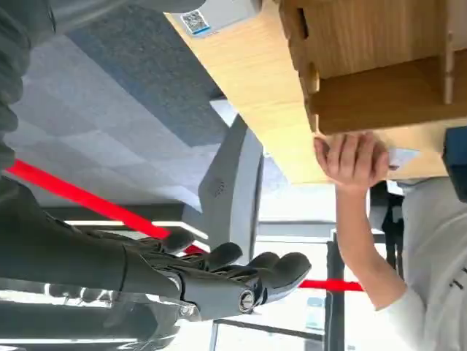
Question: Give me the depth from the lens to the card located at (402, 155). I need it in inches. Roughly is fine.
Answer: 22 in

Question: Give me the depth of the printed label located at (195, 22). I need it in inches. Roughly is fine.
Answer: 12 in

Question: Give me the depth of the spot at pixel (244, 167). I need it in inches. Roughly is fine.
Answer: 59 in

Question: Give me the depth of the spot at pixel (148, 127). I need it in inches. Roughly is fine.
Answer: 81 in

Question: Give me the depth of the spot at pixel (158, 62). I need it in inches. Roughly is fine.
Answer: 59 in

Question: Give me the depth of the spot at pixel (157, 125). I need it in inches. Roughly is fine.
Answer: 79 in

